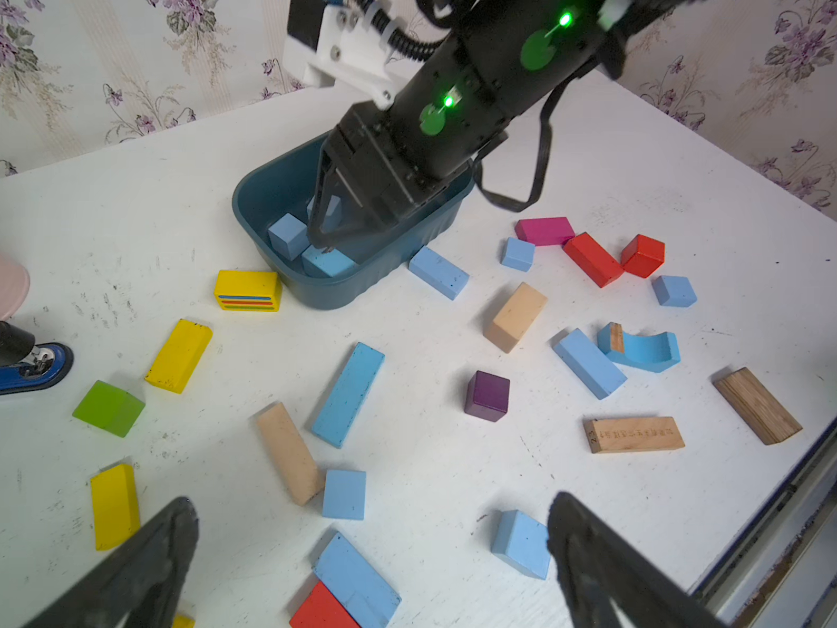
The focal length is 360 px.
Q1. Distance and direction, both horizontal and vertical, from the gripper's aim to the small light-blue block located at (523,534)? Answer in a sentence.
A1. For a straight-on approach to the small light-blue block located at (523,534), shift the end effector 105mm right and 157mm down.

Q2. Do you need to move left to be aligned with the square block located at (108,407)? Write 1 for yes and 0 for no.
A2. 1

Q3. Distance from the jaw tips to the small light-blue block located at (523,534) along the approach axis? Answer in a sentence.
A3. Ignoring sideways offset, the small light-blue block located at (523,534) is ahead of the fingertips along the gripper's axis by 94mm.

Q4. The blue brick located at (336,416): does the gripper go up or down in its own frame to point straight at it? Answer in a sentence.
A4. In the gripper frame, pointing straight at the blue brick located at (336,416) requires the gripper to move down.

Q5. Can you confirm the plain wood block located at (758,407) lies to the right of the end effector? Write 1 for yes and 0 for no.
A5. 1

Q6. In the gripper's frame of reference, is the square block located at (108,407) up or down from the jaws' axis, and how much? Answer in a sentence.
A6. For the arm to point straight at the square block located at (108,407), its up/down shift in the tool frame is 103mm down.

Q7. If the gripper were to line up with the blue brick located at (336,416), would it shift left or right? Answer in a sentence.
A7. With the gripper as reference, the blue brick located at (336,416) sits to the left.

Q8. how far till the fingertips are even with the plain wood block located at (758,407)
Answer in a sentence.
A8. The approach depth from the fingertips to the plain wood block located at (758,407) is about 186mm.

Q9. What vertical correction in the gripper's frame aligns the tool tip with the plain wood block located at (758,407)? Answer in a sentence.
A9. The TCP, moving up or down in the gripper frame to center on the plain wood block located at (758,407), needs to go 129mm down.

